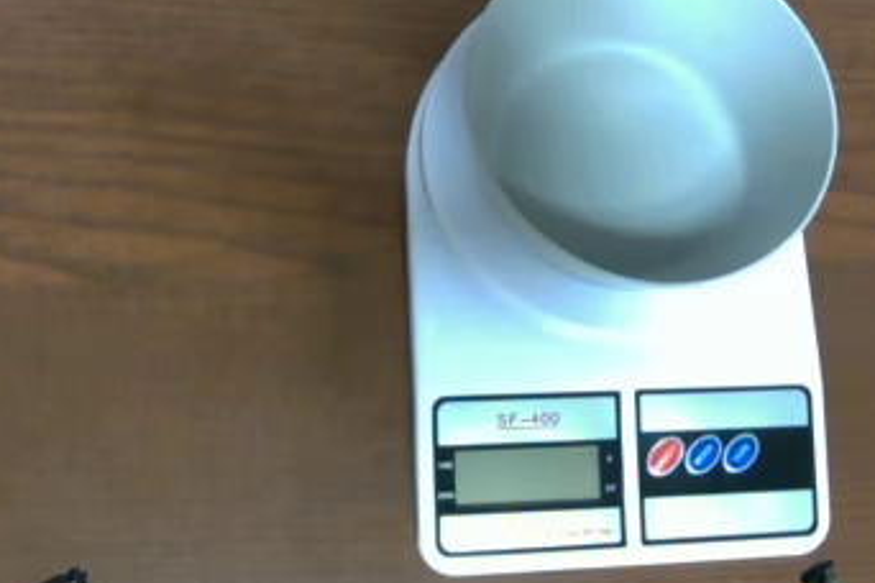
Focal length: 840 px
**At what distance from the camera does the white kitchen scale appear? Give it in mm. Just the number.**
296

